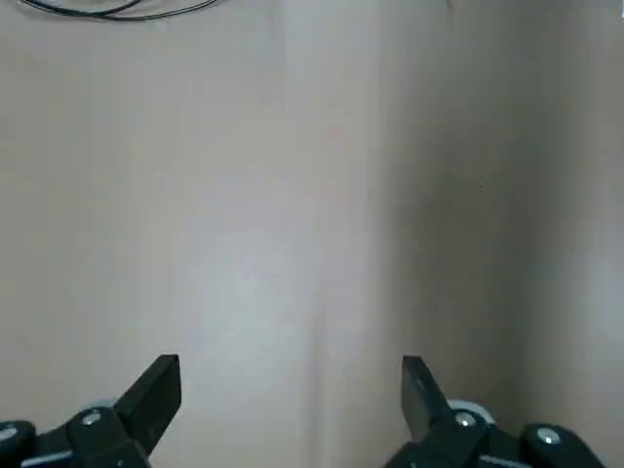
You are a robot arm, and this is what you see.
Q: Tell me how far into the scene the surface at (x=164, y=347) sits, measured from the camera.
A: Depth: 641 mm.
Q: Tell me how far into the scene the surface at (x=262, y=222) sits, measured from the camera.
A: Depth: 622 mm.
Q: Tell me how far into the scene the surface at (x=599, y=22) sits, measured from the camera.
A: Depth: 587 mm.
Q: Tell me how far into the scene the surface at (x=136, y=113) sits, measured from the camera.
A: Depth: 616 mm.
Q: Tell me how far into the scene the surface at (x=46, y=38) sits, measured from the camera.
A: Depth: 613 mm.
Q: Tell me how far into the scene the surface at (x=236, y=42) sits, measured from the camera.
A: Depth: 606 mm.
